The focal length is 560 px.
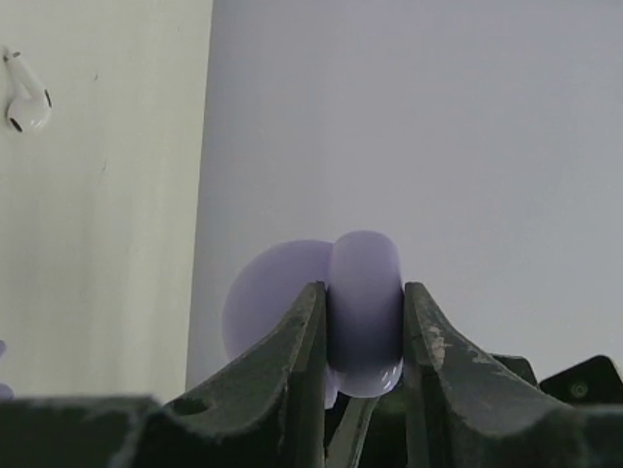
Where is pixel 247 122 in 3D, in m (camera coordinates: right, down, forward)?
(-0.087, -0.154, 0.786)

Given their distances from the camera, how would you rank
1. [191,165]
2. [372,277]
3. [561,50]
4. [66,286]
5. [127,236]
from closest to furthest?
1. [372,277]
2. [66,286]
3. [127,236]
4. [191,165]
5. [561,50]

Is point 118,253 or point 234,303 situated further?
point 118,253

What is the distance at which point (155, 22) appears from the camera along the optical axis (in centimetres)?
45.6

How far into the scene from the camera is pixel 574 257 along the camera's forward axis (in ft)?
2.665

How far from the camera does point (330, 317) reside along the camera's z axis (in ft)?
0.379

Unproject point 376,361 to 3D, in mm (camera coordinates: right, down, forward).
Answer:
(16, 31, 138)

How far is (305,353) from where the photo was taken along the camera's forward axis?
0.097m

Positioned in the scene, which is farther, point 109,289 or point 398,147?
point 398,147

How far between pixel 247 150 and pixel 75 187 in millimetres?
479

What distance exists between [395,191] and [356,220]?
0.069m

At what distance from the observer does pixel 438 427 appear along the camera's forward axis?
61 mm

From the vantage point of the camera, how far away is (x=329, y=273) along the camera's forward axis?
14.5 cm

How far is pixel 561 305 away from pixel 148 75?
2.189 ft

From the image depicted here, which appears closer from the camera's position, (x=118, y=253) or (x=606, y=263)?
(x=118, y=253)

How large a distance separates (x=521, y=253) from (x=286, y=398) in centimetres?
79.7

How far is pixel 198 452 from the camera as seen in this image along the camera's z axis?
0.034 m

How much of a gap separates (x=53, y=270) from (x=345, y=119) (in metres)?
0.552

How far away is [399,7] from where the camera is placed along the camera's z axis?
0.783m

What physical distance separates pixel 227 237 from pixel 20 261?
530 mm

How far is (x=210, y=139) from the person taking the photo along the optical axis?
785mm

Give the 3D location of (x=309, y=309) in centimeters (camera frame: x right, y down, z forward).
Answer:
(0.0, 1.6, 12.0)

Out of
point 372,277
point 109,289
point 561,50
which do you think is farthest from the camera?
point 561,50
